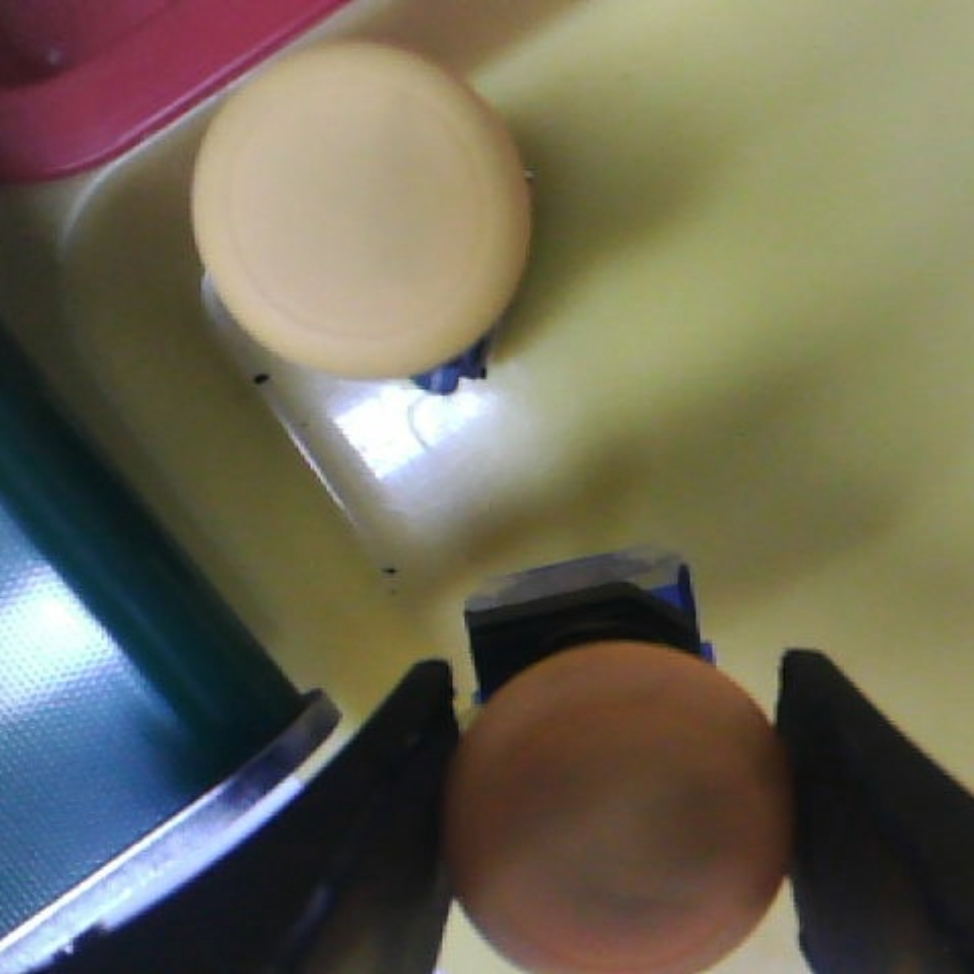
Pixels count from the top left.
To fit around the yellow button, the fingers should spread four centimetres.
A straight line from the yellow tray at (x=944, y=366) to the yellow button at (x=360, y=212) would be thirteen centimetres long.
